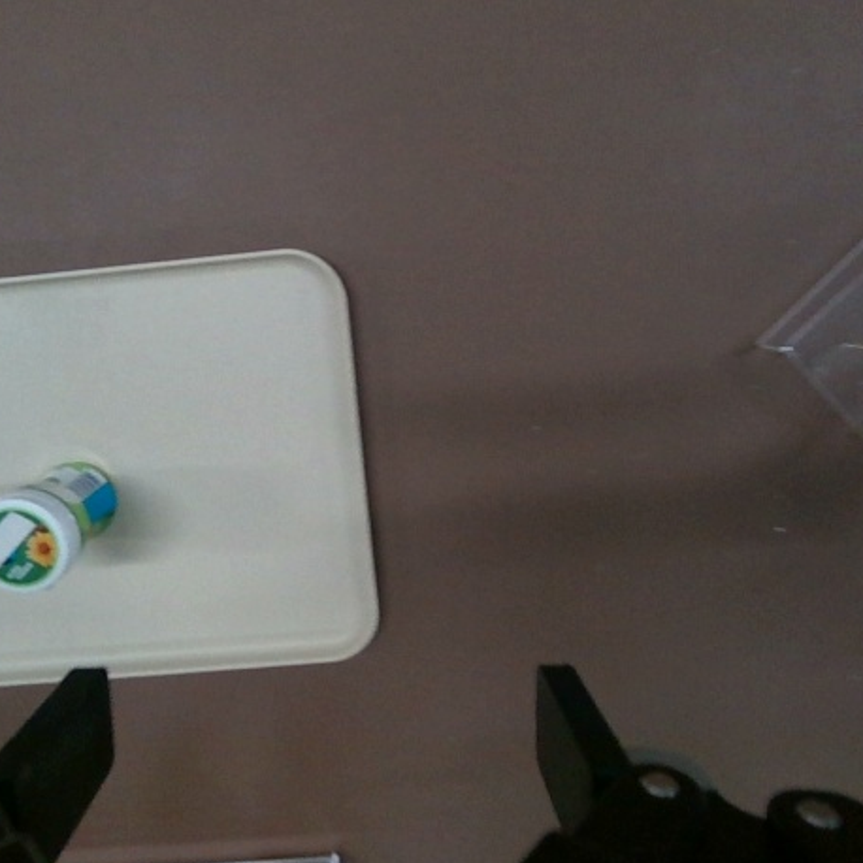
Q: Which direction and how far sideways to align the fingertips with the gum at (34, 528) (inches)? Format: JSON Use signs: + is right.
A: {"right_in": -6.8}
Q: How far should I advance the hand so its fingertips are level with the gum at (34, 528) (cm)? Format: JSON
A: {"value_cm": 23.1}
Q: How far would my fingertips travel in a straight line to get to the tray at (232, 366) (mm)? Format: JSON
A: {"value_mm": 321}
